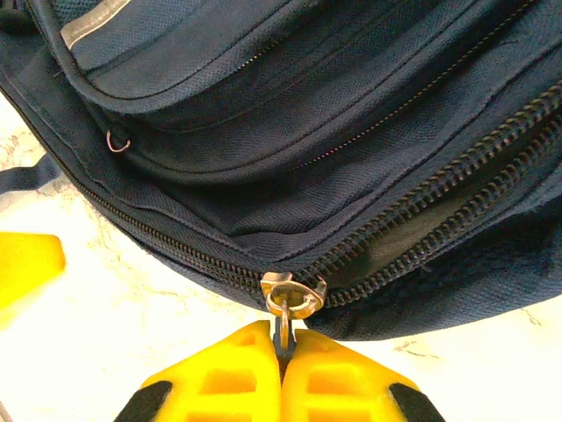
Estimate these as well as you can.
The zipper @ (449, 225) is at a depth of 8.1 cm.
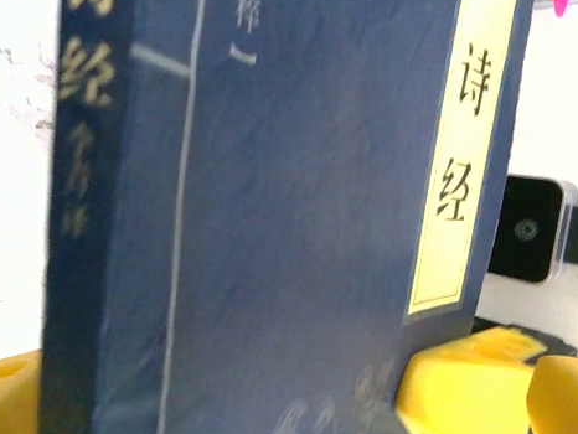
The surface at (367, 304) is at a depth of 9.6 cm.
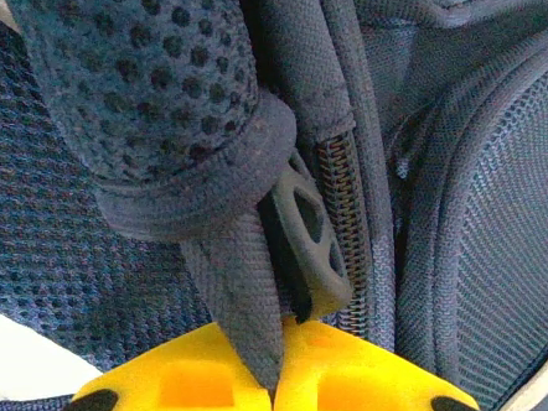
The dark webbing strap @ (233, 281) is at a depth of 6.8 cm.
